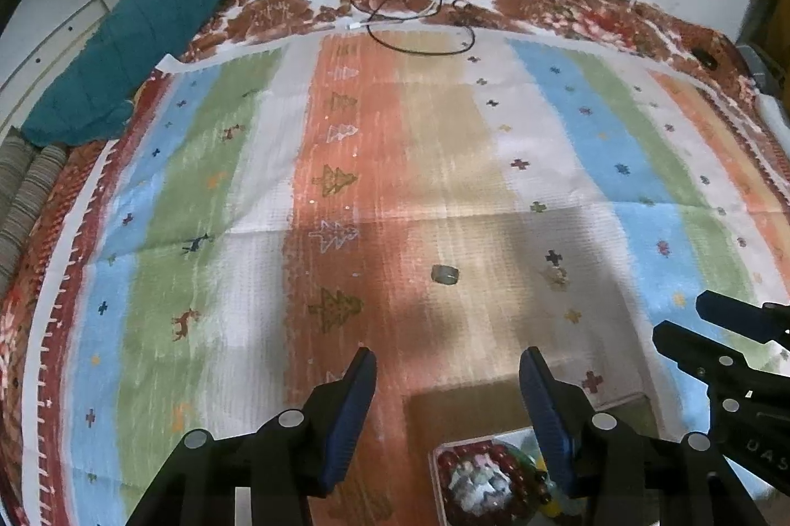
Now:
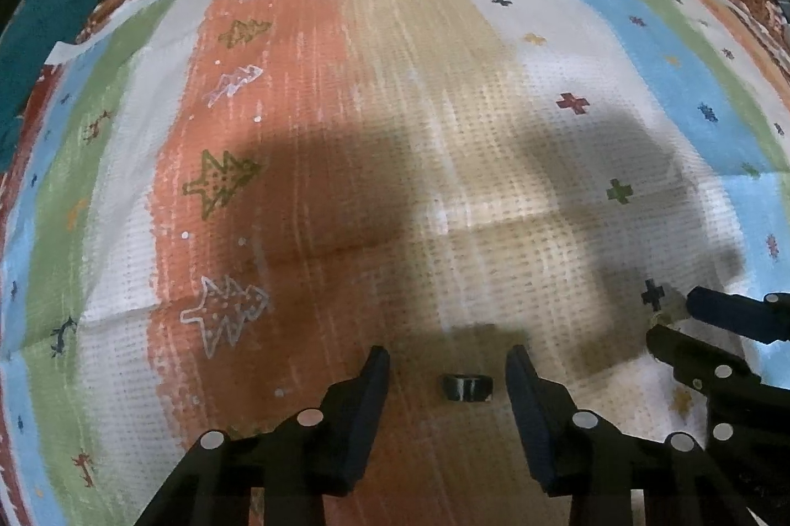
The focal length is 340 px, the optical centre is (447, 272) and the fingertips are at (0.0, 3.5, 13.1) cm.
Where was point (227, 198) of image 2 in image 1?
[338, 189]
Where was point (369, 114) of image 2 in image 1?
[414, 162]
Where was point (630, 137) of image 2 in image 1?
[551, 181]
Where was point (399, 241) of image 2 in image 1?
[424, 218]
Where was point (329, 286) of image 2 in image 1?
[389, 231]
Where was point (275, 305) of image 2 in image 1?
[362, 236]
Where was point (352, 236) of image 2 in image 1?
[402, 213]
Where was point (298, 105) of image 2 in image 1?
[376, 151]
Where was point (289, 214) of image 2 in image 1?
[372, 200]
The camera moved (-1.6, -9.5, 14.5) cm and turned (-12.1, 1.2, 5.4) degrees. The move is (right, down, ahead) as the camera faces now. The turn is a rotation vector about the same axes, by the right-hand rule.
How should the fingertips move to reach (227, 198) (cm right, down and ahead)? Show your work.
Same point in image 1: (338, 189)
Lens distortion: too large to triangulate
Depth by eye ~ 13.1 cm
Right of the camera ~ -10.2 cm
Down from the camera ~ -3.5 cm
From the fingertips = (right, down, depth) - fingertips = (-10.2, -3.5, 13.1) - (0.0, 3.5, 13.1) = (-10.2, -7.0, 0.0) cm
Would the fingertips close on that exact spot? no
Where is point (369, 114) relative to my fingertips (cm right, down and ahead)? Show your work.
Same point in image 1: (414, 162)
Lens distortion: too large to triangulate
Depth by eye ~ 15.0 cm
Right of the camera ~ -3.8 cm
Down from the camera ~ -7.7 cm
From the fingertips = (right, down, depth) - fingertips = (-3.8, -7.7, 15.0) - (0.0, 3.5, 13.1) = (-3.8, -11.2, 1.9) cm
Would the fingertips close on that exact spot? no
